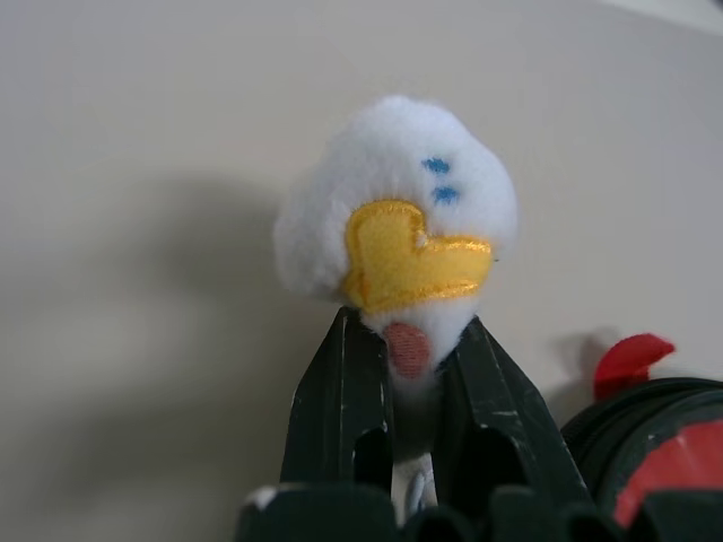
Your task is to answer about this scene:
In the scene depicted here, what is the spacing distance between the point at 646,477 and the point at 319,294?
10.3 centimetres

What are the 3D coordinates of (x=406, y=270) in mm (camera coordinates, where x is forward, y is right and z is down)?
(70, 7, -1)

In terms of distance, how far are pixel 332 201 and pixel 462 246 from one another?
2.3 centimetres

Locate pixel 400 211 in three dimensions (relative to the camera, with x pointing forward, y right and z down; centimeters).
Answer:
(7.1, 0.6, -1.0)

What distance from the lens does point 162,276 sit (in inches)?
4.64

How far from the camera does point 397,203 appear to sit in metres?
0.072

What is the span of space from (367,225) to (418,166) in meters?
0.013

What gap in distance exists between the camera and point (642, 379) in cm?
14.4

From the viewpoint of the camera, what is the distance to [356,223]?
0.073 metres

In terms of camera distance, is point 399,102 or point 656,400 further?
point 656,400

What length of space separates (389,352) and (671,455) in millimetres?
101

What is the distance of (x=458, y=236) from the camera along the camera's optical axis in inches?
2.81

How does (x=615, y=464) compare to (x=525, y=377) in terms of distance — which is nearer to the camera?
(x=525, y=377)

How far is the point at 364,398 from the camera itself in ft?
0.205

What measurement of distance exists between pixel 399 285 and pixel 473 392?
0.063 ft

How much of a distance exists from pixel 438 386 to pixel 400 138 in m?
0.042

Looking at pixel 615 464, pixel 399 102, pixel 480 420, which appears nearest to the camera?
pixel 480 420

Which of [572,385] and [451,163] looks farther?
[572,385]

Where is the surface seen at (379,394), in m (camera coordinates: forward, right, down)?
(0.063, 0.002, 0.017)

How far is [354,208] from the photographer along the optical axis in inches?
2.89

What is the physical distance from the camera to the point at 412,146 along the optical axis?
75 mm

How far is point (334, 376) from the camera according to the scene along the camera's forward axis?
67mm

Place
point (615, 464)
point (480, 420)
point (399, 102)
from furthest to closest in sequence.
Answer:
1. point (615, 464)
2. point (399, 102)
3. point (480, 420)
